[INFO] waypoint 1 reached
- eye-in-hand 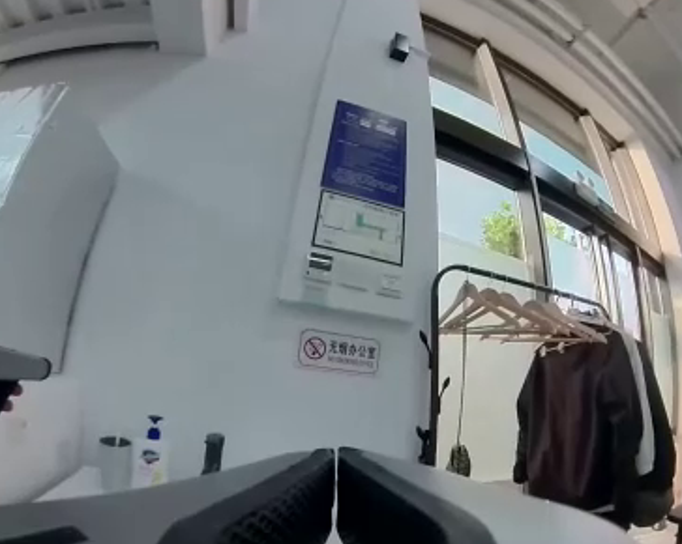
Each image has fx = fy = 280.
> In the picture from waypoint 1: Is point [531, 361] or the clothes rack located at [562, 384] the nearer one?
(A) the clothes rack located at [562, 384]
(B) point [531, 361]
A
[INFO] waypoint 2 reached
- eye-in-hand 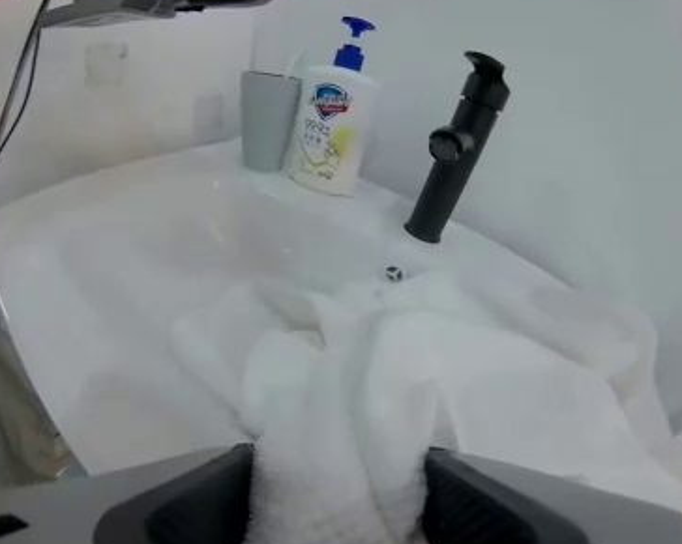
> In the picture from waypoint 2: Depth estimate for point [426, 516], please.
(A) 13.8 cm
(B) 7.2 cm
B
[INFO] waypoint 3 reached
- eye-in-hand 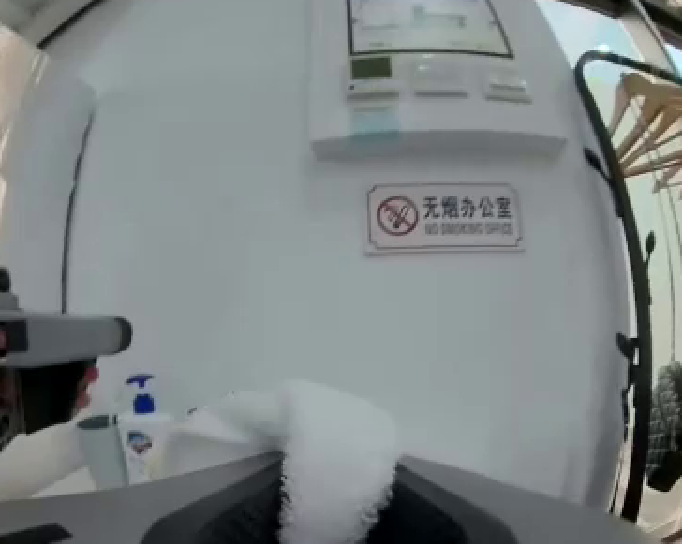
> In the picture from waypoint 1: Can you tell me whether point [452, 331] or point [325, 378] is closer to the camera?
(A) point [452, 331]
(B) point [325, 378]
B
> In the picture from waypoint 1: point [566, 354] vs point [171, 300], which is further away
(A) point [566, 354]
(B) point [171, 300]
A
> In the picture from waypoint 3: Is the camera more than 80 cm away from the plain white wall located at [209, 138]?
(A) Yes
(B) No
B
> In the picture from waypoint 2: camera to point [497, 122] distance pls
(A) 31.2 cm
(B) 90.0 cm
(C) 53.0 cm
A
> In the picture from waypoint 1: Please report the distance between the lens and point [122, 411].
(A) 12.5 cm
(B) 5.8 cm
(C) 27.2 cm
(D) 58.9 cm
D
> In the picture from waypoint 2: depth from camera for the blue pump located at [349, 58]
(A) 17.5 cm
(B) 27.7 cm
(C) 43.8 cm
B
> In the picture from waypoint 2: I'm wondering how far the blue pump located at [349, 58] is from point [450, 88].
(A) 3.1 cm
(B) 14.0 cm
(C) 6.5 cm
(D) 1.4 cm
B
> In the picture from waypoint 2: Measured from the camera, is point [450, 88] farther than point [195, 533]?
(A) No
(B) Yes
B
